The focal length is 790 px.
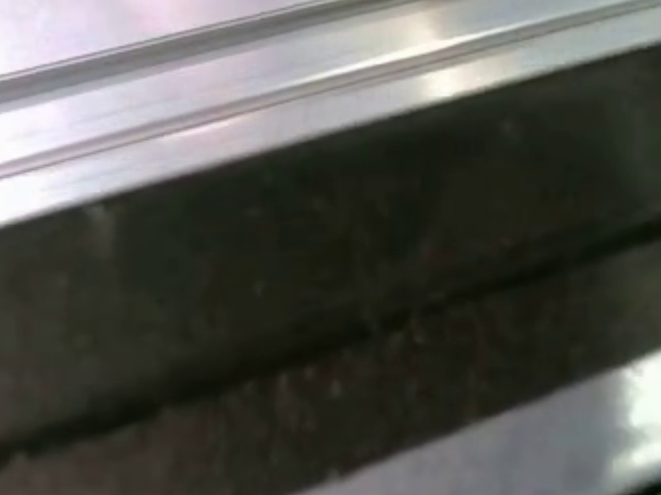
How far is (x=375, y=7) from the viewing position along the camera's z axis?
0.751 ft

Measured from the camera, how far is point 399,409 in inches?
1.26

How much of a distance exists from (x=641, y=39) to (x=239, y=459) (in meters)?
0.235

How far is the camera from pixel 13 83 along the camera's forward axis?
0.216 m

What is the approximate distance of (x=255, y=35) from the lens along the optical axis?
0.224 metres

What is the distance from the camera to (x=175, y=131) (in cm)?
21.6

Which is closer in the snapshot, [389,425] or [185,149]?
[389,425]

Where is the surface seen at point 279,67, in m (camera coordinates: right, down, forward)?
(-0.014, -0.050, 0.223)

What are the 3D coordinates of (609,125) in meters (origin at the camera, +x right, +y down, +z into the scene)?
(0.012, -0.005, 0.034)

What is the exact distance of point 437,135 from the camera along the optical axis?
3.3 cm

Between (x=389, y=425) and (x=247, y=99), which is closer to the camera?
(x=389, y=425)

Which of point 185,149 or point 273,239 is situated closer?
point 273,239

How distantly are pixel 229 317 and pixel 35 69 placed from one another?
0.674 ft

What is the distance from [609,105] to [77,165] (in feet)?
0.636

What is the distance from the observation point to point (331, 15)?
0.227 m

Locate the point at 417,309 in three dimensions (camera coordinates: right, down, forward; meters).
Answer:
(0.004, 0.003, 0.032)

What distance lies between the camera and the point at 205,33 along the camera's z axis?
0.731ft

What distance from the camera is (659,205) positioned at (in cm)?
3.4
